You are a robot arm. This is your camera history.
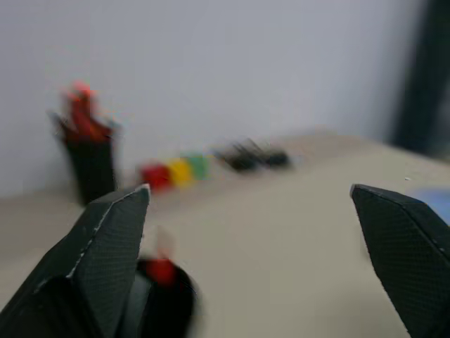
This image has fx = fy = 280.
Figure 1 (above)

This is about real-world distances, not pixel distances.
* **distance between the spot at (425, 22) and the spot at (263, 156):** 75.6 cm.
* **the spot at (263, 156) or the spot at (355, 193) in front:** The spot at (355, 193).
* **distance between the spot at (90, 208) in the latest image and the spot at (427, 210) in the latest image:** 9.0 cm.
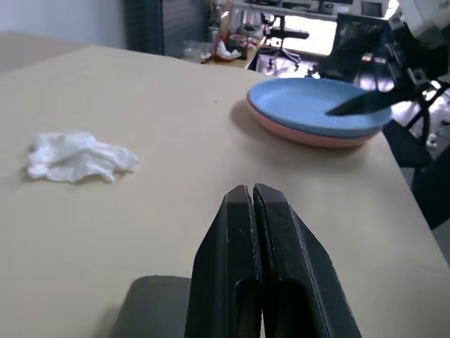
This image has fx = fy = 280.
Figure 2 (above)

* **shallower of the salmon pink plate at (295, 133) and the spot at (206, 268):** The spot at (206, 268).
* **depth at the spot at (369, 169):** 31.2 cm.
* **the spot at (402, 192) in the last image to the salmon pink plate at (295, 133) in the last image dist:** 12.7 cm.
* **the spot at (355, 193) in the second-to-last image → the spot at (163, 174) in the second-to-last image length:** 43.8 cm.
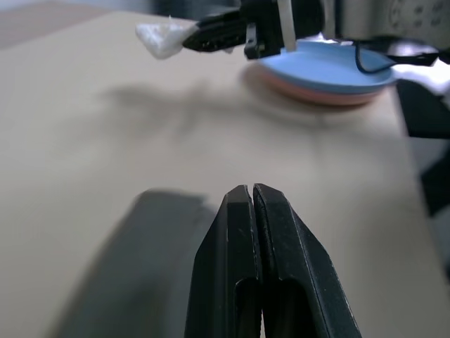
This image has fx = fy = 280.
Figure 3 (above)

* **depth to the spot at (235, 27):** 26.8 cm.
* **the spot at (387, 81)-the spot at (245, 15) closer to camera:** The spot at (245, 15).
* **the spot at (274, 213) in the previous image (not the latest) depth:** 7.3 cm.
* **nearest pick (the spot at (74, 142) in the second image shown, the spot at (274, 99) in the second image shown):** The spot at (74, 142) in the second image shown.
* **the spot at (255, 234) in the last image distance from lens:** 7.0 cm.
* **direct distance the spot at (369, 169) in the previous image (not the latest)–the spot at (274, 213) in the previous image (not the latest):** 28.2 cm.
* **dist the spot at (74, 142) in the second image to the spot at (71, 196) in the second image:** 6.4 cm.
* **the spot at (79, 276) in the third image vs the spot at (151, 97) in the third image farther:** The spot at (151, 97) in the third image.
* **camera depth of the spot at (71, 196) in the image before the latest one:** 23.1 cm.
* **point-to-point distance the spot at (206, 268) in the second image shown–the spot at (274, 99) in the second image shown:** 40.3 cm.
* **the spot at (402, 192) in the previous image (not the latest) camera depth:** 28.5 cm.
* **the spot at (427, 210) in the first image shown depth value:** 7.2 cm.
